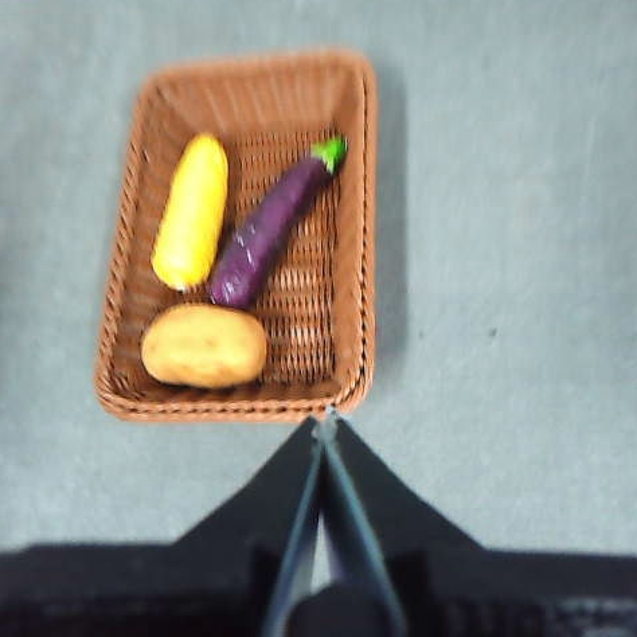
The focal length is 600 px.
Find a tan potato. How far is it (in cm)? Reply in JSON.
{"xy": [207, 347], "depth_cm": 40.0}
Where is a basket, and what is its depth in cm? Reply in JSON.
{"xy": [268, 106], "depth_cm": 50.0}
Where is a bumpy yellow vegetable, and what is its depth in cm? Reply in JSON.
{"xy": [190, 227], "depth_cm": 44.9}
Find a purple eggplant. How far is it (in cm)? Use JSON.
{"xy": [246, 261], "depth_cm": 43.3}
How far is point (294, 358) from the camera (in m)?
0.452
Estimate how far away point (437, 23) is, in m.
0.539
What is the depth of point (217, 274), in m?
0.435
